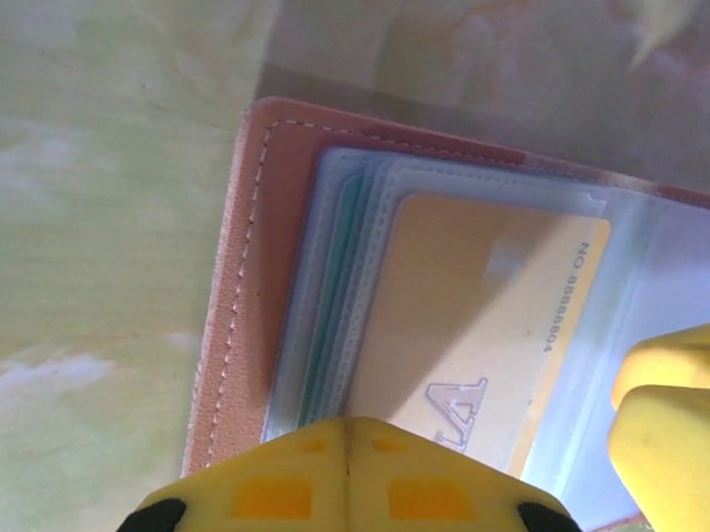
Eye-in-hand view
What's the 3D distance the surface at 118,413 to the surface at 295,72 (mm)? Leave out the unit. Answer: 61
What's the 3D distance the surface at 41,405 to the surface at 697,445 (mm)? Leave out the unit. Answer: 97
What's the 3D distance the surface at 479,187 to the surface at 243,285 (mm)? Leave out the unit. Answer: 44
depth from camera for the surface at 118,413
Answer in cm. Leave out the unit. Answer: 8.4
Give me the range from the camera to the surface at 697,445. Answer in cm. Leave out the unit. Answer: 8.1
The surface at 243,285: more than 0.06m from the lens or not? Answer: yes
